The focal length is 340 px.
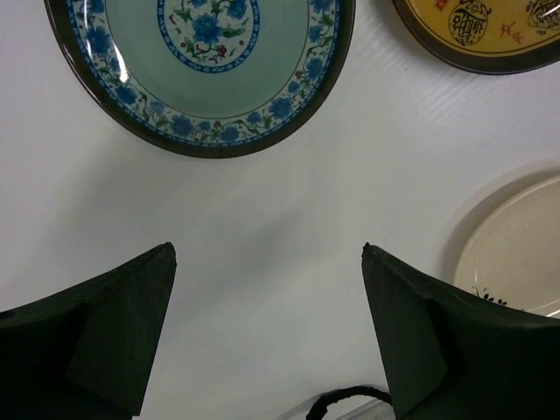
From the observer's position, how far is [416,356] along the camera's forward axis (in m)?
0.092

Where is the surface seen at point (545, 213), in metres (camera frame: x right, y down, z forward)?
(0.189, 0.002, 0.244)

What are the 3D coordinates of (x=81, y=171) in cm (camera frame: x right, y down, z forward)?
(-13.2, -2.5, 22.2)

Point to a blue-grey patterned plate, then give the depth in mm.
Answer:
[206, 71], 193 mm

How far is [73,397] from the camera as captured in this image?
0.078 meters

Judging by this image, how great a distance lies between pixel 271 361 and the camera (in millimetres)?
318

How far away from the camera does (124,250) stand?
25.3 cm

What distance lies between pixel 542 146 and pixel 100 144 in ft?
0.937

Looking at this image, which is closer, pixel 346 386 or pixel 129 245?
pixel 129 245

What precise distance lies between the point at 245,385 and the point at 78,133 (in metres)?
0.267

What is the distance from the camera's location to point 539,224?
0.249 metres

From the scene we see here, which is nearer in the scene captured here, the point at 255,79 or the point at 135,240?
the point at 255,79

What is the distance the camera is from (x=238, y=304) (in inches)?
11.11

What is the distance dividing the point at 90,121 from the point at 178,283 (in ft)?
0.438

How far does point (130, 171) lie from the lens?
0.223 m

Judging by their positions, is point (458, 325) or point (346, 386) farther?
point (346, 386)

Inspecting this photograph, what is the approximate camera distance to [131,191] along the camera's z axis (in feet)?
0.755

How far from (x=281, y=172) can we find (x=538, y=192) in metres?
0.179
